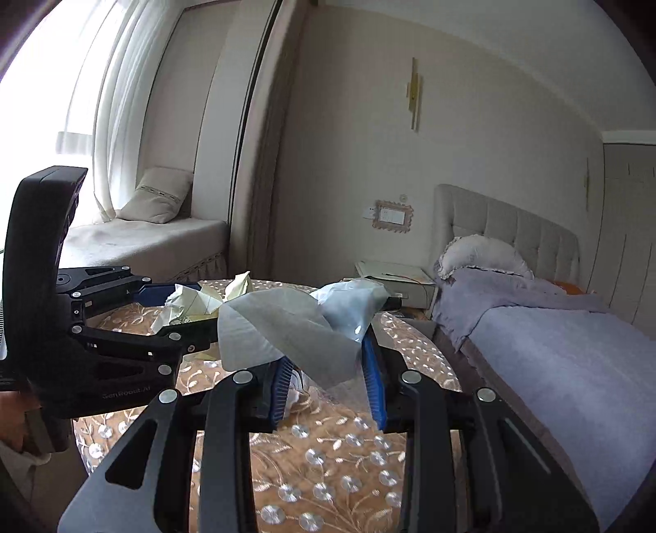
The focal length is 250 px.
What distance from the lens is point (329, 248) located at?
5.594 ft

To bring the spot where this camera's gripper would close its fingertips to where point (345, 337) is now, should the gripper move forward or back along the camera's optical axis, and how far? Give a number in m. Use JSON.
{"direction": "back", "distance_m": 0.026}

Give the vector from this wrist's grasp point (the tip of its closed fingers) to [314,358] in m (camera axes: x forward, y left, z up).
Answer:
(-0.030, 0.007, 0.000)

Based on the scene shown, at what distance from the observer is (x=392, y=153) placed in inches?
60.23

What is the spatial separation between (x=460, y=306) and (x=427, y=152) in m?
1.07

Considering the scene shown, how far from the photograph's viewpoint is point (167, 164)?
3.874 feet

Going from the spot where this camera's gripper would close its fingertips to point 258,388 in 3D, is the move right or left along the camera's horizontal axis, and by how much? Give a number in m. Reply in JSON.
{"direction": "left", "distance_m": 0.024}

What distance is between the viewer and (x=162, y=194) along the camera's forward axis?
42.88 inches

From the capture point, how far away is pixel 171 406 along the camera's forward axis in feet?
0.19

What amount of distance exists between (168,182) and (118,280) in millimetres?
1315

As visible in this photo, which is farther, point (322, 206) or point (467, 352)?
point (322, 206)

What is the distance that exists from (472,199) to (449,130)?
0.53 m

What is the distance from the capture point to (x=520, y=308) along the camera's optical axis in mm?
962

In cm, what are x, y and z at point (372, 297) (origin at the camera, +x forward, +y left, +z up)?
(11.3, -2.0, -1.3)

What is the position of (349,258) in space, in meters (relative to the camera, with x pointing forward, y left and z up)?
(1.727, -0.146, 0.076)

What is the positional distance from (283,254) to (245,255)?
521 mm

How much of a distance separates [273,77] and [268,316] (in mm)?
1327

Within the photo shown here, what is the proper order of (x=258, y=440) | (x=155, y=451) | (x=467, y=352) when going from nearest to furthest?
(x=155, y=451) → (x=258, y=440) → (x=467, y=352)

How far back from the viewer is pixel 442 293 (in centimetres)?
134.9

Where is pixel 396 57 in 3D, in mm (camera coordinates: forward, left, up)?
(1307, -502, 1557)

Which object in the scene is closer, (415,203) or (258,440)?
(258,440)

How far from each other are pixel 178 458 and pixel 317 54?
2.00 m

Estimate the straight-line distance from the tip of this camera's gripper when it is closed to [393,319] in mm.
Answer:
572

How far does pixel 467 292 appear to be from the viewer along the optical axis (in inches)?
44.83

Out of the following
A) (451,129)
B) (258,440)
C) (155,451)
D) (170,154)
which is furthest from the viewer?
(451,129)

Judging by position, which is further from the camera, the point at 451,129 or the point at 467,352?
the point at 451,129

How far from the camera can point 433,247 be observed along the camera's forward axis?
158.5 centimetres
